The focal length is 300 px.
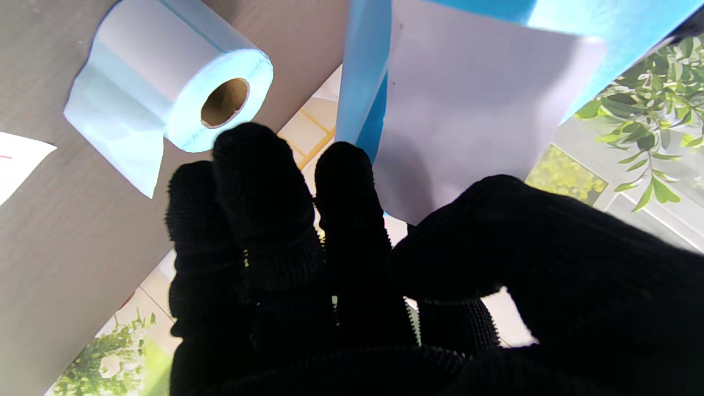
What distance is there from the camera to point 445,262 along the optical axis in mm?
71

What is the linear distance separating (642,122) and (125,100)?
58.4 centimetres

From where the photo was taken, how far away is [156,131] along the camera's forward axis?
17.1 centimetres

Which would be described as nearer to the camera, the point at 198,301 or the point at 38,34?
the point at 198,301

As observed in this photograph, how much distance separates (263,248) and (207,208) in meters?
0.024

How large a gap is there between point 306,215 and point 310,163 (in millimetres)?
372

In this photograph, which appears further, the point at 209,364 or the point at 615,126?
the point at 615,126

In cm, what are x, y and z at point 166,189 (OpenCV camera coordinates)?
(-22.0, -0.7, 34.2)

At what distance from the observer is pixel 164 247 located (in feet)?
1.428

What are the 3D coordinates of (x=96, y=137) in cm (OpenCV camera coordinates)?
(-16.2, -3.5, 18.3)

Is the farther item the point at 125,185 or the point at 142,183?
the point at 125,185

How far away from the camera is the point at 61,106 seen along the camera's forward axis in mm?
181

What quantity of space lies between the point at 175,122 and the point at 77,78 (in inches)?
2.63

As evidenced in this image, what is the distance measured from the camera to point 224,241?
9.2cm

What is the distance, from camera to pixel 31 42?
14.7cm

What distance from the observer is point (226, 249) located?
93 mm

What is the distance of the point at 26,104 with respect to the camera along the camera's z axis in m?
0.164
